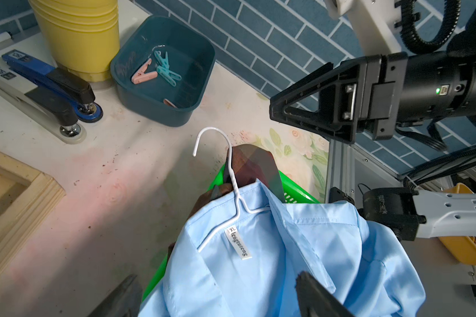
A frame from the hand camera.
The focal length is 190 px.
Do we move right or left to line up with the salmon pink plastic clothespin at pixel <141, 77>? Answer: Left, judging by the image.
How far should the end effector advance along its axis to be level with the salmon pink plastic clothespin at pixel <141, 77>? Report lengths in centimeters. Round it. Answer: 38cm forward.
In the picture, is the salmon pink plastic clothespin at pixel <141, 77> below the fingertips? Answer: No.
